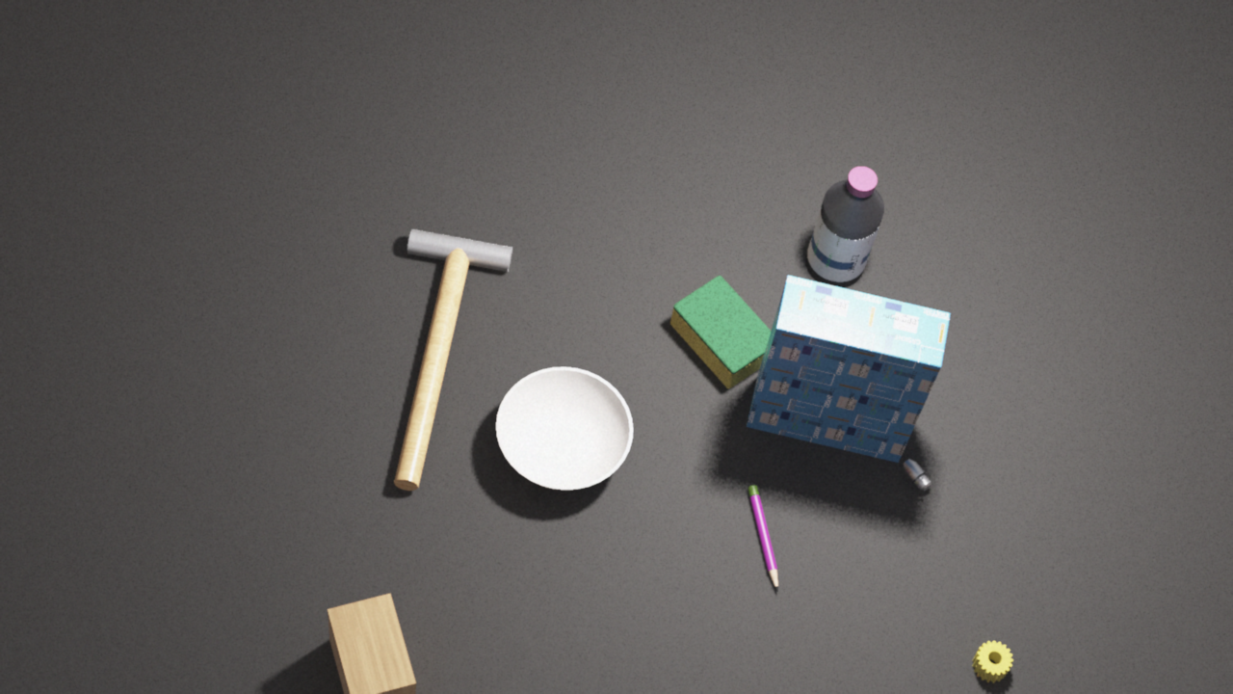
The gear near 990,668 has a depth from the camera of 2.2 m.
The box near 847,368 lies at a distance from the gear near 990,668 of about 0.3 m.
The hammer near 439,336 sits 2.3 m from the camera.
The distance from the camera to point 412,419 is 2.3 m.
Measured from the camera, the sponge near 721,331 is 2.3 m away.
